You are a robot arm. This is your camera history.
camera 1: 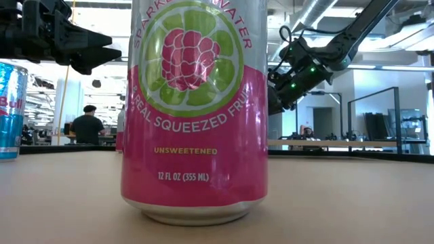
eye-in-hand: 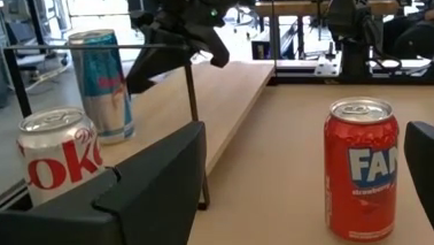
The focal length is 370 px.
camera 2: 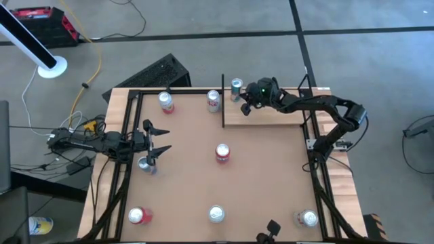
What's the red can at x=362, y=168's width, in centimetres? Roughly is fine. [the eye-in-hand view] 6
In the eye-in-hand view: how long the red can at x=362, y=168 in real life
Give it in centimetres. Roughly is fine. 13
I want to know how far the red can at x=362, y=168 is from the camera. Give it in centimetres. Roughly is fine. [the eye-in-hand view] 31
